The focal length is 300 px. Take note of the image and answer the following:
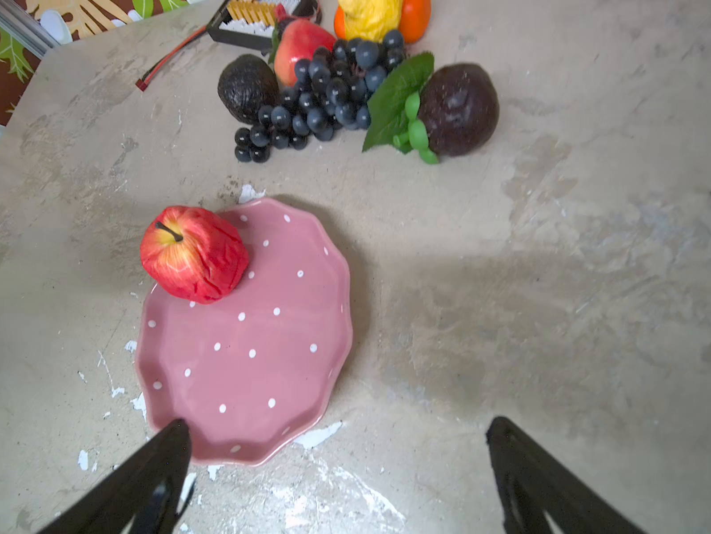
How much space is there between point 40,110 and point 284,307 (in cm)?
61.1

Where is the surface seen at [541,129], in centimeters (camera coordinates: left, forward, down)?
(-14.4, 24.5, -10.0)

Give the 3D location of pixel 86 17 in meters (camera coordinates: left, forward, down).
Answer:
(0.507, 0.527, -0.437)

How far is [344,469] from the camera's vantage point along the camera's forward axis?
204 mm

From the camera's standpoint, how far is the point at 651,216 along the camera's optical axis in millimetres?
209

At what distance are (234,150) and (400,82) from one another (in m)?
0.178

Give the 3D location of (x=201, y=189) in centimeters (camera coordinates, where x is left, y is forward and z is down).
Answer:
(17.1, 32.0, -7.9)

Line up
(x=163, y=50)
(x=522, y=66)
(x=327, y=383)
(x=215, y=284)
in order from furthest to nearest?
1. (x=163, y=50)
2. (x=522, y=66)
3. (x=215, y=284)
4. (x=327, y=383)

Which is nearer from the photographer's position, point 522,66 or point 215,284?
point 215,284

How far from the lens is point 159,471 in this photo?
0.077 metres

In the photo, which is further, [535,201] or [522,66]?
[522,66]

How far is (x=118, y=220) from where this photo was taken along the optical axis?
0.340m

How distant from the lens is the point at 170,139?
36.1 cm

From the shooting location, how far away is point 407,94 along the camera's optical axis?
0.238 meters

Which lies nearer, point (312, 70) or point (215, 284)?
point (215, 284)

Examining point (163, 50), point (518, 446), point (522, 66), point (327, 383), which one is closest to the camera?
point (518, 446)

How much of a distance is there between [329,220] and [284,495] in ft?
0.654

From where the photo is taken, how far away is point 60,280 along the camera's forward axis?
1.098 ft

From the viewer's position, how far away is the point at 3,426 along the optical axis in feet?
0.950

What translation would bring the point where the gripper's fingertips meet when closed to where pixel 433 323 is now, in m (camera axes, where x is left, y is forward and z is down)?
(-0.061, 0.124, -0.013)

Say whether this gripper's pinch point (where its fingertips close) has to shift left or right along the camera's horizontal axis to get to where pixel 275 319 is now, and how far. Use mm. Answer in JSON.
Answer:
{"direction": "left", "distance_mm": 60}

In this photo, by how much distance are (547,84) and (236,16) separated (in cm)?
37.2

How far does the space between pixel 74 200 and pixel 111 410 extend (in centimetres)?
27.8

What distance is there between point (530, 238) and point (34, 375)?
0.494m

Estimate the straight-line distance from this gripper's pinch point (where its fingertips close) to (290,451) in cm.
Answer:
14.8

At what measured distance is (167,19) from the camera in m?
0.456

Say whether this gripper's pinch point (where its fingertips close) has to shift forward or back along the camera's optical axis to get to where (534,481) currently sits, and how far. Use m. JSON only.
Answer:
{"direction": "back", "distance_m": 0.018}
